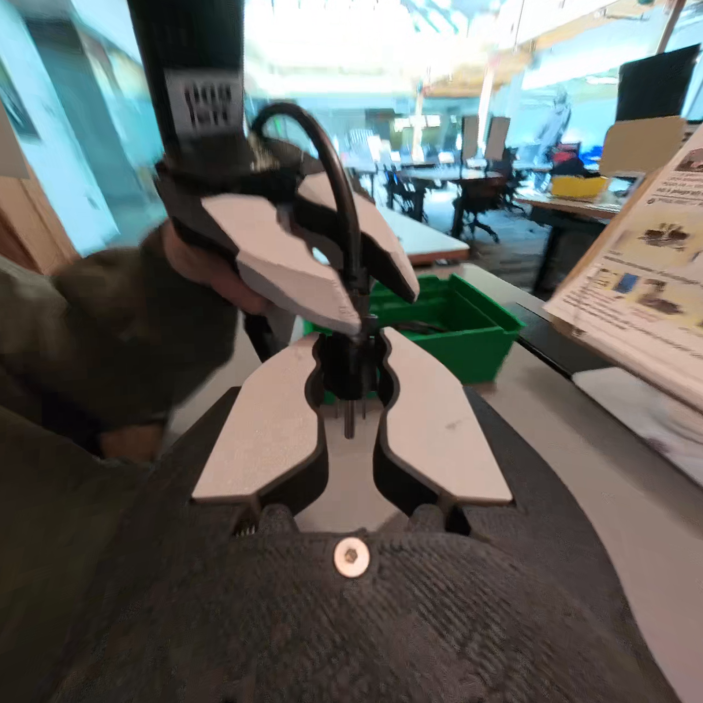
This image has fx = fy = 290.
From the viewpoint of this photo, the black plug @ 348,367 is 12.2 cm away.
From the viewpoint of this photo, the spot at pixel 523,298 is 69.6 cm away.
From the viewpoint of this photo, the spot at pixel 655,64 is 123.5 cm away.
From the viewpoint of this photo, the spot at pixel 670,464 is 32.6 cm away.
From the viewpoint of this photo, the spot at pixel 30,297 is 25.9 cm away.
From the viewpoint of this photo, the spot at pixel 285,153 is 16.2 cm away.
